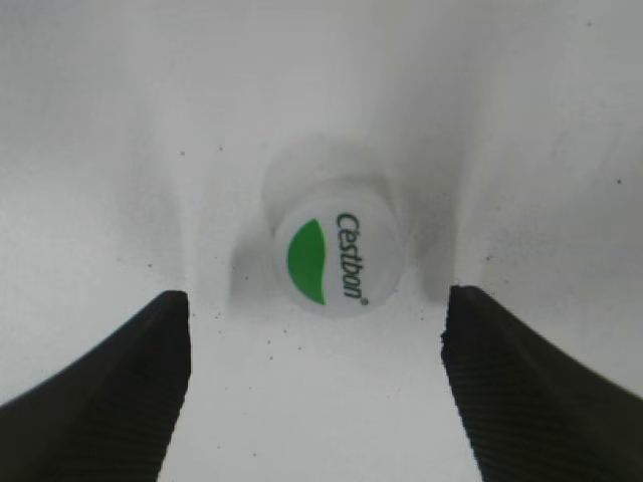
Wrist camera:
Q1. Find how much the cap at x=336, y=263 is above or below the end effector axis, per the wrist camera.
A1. up by 23 mm

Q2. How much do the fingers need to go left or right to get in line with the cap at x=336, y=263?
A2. right by 3 mm

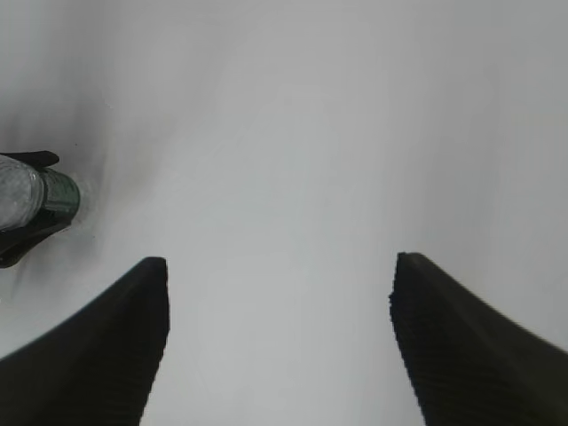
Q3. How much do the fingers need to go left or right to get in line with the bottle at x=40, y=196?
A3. left by 187 mm

